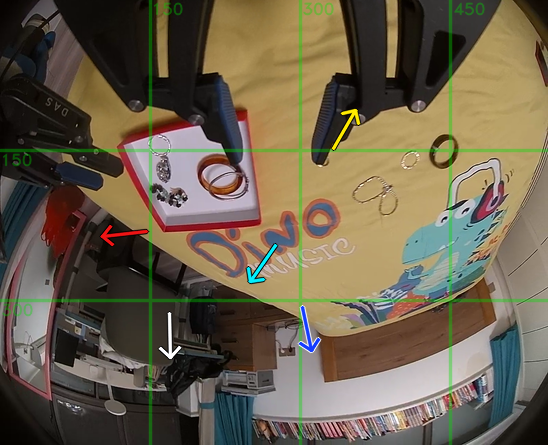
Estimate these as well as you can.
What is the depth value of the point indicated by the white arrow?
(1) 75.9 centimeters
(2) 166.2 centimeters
1
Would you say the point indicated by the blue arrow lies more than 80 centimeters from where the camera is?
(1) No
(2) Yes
2
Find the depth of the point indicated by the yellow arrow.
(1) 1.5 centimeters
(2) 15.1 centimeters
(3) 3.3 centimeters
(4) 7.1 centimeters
4
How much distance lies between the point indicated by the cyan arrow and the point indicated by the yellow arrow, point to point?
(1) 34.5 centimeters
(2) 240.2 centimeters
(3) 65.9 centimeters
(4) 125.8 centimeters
3
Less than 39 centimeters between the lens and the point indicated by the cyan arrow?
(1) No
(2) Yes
1
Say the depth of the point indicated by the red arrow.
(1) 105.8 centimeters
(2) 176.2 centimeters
1
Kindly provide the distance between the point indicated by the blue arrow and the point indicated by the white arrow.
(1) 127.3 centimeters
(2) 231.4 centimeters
1
